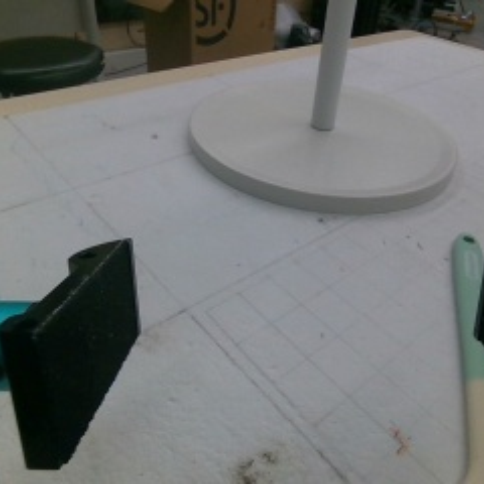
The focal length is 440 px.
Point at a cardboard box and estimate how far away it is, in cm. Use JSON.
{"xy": [200, 31], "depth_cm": 166.0}
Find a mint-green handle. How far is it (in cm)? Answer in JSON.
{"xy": [466, 249], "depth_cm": 24.9}
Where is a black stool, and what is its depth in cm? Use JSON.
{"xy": [31, 65], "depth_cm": 101.4}
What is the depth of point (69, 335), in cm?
7.4
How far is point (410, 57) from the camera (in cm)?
57.7
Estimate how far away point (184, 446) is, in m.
0.152
